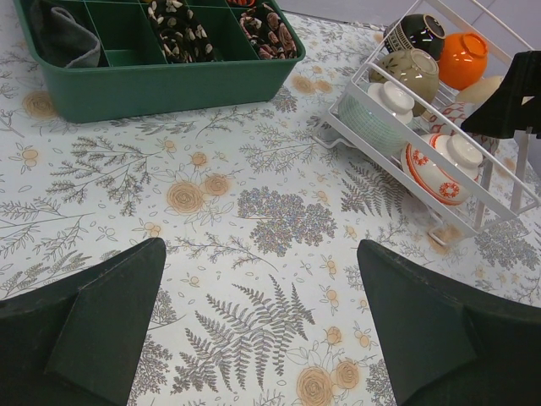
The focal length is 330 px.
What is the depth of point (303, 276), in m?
0.375
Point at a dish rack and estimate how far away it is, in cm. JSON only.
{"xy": [476, 224], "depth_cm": 44.0}
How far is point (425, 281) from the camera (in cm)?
9.4
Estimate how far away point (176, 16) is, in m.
0.400
